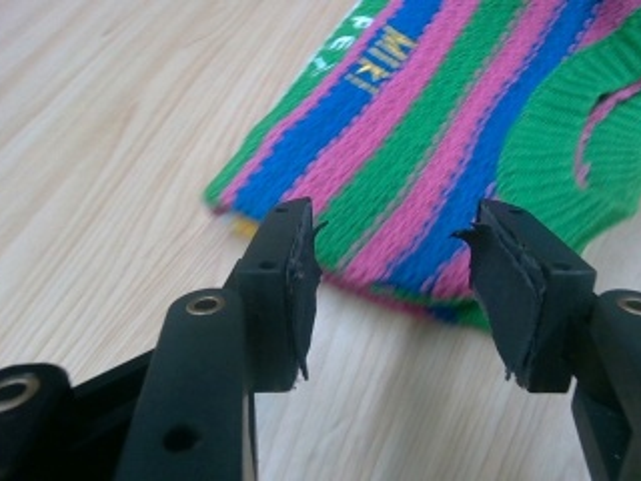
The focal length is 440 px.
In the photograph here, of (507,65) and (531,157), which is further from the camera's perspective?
(507,65)

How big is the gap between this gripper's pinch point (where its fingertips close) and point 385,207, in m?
0.039

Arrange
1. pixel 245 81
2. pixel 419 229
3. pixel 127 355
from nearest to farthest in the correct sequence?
pixel 419 229
pixel 127 355
pixel 245 81

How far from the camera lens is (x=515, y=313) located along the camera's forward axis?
0.082 m

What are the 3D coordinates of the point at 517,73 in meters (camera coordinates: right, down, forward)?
(0.078, -0.066, 0.165)

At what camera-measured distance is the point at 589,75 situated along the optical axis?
158mm

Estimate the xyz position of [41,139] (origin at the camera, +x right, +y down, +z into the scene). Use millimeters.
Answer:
(-143, -52, 238)

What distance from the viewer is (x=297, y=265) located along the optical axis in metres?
0.090

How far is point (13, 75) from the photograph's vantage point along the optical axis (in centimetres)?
27.4

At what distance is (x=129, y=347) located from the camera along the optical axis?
165mm

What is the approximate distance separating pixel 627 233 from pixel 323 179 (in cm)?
10.5

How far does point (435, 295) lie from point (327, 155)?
2.52 inches

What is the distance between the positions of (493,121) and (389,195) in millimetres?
50

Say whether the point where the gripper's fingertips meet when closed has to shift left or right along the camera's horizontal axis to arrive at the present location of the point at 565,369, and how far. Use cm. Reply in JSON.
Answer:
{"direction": "right", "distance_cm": 2.5}

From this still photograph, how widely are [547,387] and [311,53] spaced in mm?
192

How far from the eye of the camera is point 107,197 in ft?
0.672

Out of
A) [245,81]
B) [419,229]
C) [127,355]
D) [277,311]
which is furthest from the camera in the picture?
[245,81]

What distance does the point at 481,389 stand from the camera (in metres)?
0.126

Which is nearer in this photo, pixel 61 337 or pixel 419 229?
pixel 419 229

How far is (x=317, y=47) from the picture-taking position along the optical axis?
0.724 feet

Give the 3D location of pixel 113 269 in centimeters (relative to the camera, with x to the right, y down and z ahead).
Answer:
(-8.3, 1.2, 18.4)

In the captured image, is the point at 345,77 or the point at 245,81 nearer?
the point at 345,77

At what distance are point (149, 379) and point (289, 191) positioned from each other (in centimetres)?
10.2

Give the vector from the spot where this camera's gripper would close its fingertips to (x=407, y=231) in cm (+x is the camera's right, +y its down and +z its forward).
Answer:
(0.8, -0.5, 3.2)

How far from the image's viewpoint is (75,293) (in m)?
0.184

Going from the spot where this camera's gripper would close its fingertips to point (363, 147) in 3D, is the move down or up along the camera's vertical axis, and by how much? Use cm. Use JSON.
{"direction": "up", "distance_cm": 3.6}

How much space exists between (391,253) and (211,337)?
0.083 m
